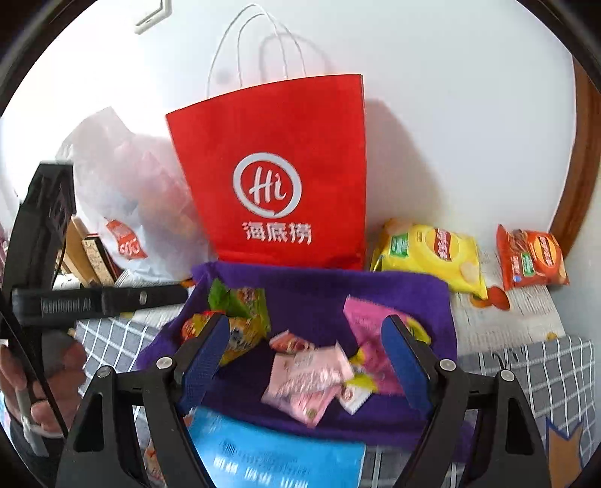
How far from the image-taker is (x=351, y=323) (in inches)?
9.01

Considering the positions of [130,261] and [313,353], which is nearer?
[313,353]

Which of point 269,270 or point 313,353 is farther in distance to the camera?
point 269,270

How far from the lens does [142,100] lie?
0.28 metres

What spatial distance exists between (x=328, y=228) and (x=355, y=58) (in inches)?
9.43

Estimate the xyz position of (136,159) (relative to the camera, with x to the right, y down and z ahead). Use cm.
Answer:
(-24.4, -13.9, 25.0)

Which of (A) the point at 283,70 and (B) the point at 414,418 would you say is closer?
(B) the point at 414,418

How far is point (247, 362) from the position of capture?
247 millimetres

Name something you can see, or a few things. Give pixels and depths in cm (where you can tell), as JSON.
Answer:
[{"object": "yellow chip bag", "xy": [431, 255], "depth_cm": 30.0}, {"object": "purple cloth", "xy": [394, 289], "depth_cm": 28.9}, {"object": "red paper bag", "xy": [278, 180], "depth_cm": 25.0}, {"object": "bright pink packet", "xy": [368, 322], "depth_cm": 21.2}, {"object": "orange snack bag", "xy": [533, 258]}, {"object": "blue pack", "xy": [278, 454], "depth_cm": 12.8}]

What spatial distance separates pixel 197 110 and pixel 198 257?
9.29 inches

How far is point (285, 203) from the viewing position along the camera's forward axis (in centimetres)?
26.8

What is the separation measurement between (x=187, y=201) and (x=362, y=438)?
39.0cm

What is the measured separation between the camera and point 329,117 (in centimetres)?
18.8

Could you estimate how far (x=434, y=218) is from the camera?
35.5 cm

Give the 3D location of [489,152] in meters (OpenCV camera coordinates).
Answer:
(0.297, -0.165, 0.258)

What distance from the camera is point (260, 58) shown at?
9.23 inches

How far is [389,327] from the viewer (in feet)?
0.34

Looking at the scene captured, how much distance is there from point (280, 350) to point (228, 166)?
0.22 m
